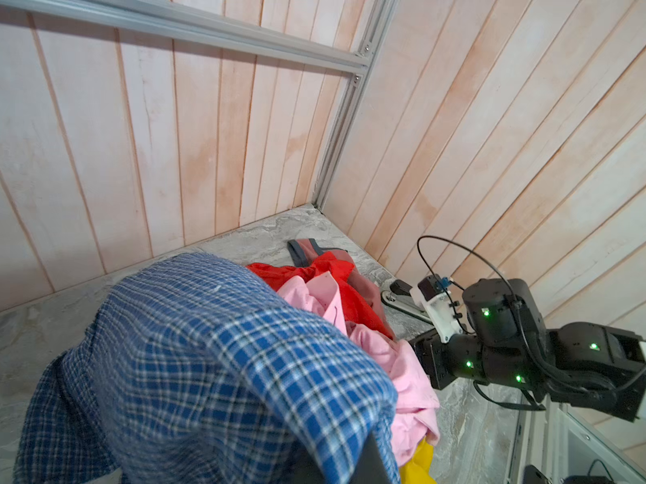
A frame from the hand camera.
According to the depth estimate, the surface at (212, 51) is 43.2 cm from the camera.
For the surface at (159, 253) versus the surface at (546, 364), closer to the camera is the surface at (546, 364).
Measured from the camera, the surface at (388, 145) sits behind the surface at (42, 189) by 31.6 cm.
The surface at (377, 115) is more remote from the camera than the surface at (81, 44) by 36.0 cm.
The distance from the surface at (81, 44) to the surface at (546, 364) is 60.8 cm.
